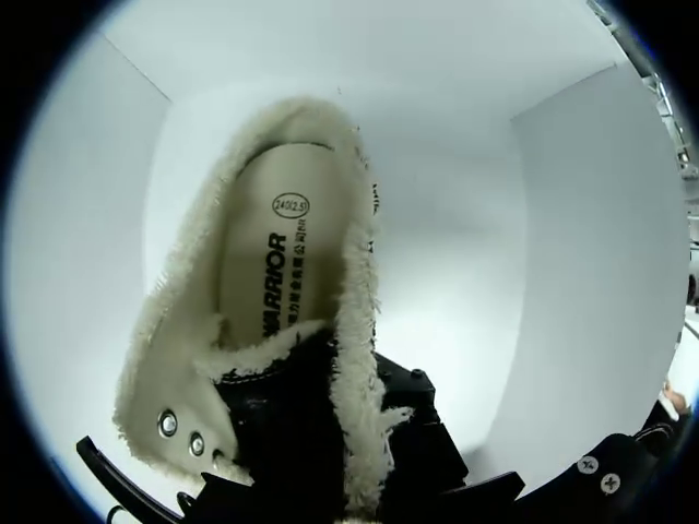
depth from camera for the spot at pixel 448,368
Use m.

0.145 m from the camera.

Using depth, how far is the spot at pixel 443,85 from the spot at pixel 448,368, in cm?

approx 20.4 cm

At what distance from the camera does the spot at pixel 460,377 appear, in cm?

That's 14.8 cm.

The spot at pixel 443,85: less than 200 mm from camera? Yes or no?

yes

